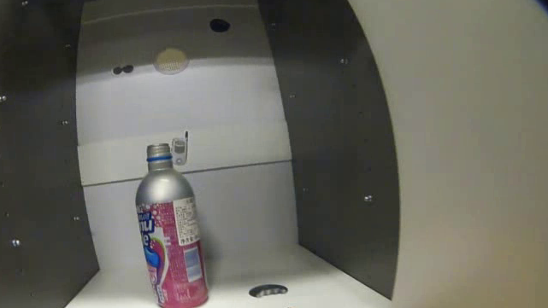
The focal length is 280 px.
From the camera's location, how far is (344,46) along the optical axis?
0.256 meters

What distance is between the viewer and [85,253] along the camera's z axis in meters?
0.305

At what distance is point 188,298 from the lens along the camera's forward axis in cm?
22.8

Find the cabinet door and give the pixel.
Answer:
(486, 142)

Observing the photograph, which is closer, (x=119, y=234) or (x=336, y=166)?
(x=336, y=166)

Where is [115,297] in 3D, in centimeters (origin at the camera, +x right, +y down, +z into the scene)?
(-18.3, 19.1, 24.1)

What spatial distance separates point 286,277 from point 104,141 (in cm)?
35.5

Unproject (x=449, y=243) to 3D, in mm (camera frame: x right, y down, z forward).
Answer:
(122, 60, 148)

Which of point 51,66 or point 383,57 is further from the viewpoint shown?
point 51,66

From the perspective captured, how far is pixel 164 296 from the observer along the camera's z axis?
22.4 cm

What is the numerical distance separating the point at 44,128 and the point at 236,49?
0.349 m

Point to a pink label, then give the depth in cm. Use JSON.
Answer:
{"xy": [172, 236], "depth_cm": 23.2}

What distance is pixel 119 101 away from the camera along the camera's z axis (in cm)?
38.9

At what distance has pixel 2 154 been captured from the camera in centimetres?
15.8

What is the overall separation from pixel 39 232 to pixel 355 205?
34.4 cm

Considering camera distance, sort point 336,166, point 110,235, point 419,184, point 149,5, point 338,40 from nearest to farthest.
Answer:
1. point 419,184
2. point 338,40
3. point 336,166
4. point 110,235
5. point 149,5

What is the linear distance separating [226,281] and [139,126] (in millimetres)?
297

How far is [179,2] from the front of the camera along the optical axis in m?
0.448

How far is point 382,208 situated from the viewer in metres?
0.228
